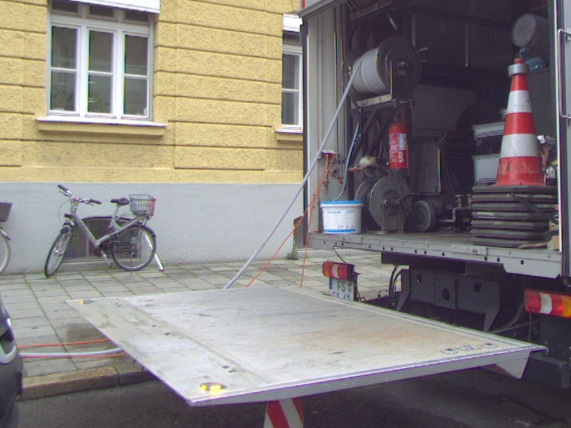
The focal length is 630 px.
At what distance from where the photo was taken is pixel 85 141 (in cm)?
878

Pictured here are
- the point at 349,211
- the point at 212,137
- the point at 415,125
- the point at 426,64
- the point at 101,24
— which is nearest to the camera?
the point at 349,211

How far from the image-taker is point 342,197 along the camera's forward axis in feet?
16.1

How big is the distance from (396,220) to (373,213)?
338mm

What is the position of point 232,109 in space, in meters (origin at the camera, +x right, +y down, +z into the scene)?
(-0.81, -1.56, 9.73)

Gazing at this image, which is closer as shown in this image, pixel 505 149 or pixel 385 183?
pixel 505 149

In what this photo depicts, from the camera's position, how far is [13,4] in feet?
26.7

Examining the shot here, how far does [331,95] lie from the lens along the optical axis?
539 centimetres

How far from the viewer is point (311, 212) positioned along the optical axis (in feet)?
17.4

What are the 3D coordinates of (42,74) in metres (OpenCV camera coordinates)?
(-3.35, -1.85, 8.57)

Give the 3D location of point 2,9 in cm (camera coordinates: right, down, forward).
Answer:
(-372, -258, 813)

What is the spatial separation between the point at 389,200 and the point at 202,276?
4.09 meters

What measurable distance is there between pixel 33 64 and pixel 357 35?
5.13 metres

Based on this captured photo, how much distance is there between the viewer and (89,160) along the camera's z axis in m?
8.80

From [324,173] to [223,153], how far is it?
4585mm

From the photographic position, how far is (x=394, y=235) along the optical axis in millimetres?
4225

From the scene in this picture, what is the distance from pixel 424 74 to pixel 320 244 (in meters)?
1.92

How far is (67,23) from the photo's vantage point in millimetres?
8777

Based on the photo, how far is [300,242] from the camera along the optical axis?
5.16 meters

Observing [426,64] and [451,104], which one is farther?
[451,104]

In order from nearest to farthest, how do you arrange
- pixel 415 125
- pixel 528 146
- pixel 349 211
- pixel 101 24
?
pixel 528 146
pixel 349 211
pixel 415 125
pixel 101 24

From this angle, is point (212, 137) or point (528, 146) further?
point (212, 137)

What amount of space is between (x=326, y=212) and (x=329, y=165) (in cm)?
60
